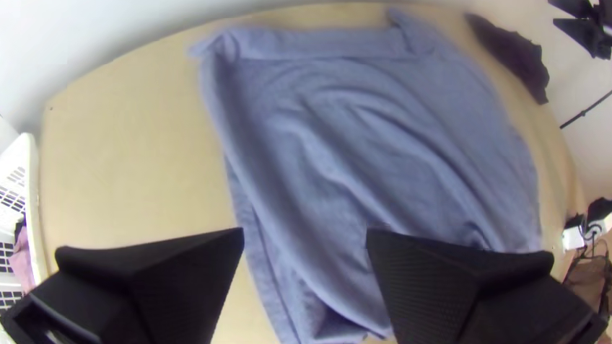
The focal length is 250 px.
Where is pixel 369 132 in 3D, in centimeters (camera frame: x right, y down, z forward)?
(8.1, -5.1, 31.0)

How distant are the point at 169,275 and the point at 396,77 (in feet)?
1.28

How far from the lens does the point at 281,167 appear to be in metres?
0.28

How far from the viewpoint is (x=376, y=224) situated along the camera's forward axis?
0.892ft

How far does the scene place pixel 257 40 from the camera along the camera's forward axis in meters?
0.34

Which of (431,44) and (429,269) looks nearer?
(429,269)

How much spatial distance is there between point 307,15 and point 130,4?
393 mm

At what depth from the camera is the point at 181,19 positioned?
45.6cm

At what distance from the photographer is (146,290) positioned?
0.150ft

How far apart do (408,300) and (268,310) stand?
19.4cm

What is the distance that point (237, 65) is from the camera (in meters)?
0.31

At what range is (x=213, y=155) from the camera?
270 mm

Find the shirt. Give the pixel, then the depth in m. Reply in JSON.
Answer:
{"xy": [350, 145], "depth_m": 0.299}

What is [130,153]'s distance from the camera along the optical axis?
0.25m

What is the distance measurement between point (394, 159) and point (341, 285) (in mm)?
168

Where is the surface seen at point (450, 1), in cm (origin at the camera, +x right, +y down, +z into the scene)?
(58.5, -68.8, 69.8)

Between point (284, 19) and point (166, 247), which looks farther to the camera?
point (284, 19)

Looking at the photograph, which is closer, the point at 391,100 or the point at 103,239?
the point at 103,239
